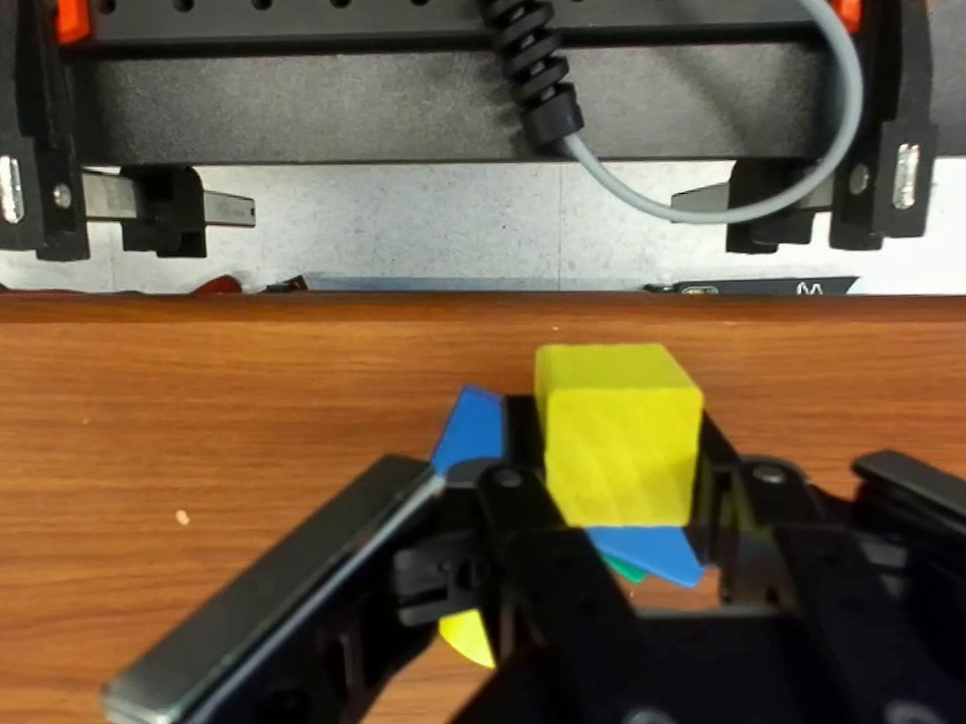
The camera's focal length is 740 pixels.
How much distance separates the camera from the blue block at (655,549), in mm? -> 215
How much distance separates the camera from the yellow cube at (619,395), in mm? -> 144
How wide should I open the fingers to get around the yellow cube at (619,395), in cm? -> 3.0
